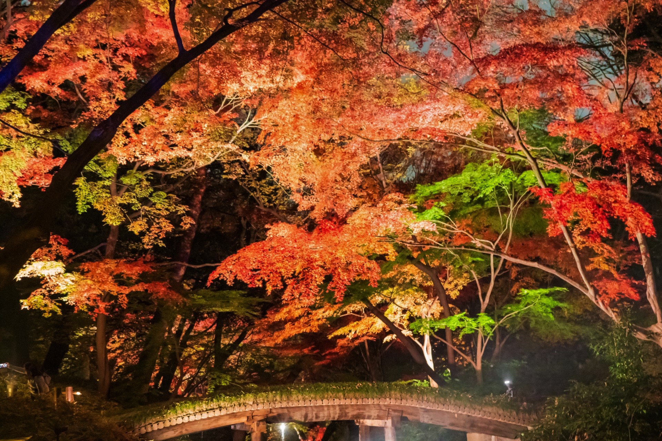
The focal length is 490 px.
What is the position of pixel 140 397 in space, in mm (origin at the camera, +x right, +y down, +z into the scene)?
(-4362, 4046, 11195)

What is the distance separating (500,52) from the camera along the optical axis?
7.57 metres

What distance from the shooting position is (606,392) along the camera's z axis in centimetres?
709

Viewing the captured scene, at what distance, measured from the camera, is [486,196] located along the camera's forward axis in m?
10.9

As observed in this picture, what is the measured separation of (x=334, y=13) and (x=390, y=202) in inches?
165

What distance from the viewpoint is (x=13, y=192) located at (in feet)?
31.2

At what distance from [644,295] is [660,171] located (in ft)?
13.2

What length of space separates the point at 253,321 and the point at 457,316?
6405 mm

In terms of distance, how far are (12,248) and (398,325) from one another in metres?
10.1

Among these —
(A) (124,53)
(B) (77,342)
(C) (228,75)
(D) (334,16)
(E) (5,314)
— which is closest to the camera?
(E) (5,314)

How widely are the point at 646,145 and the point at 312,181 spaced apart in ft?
21.7

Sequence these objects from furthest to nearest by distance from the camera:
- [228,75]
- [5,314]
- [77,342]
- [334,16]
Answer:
1. [77,342]
2. [228,75]
3. [334,16]
4. [5,314]

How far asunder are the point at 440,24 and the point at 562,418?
260 inches

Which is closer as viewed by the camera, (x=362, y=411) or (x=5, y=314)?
(x=5, y=314)

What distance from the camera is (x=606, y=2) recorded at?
7.75 meters

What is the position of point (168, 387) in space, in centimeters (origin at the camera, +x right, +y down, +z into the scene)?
(-441, 451, 1326)

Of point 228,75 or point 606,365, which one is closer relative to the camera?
point 228,75

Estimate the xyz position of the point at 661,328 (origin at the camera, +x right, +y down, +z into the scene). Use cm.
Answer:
(507, 166, 751)

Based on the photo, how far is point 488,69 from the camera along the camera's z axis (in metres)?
7.61

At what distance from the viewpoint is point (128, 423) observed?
749cm

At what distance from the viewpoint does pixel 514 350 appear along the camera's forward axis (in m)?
17.1

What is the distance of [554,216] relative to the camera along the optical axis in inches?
309
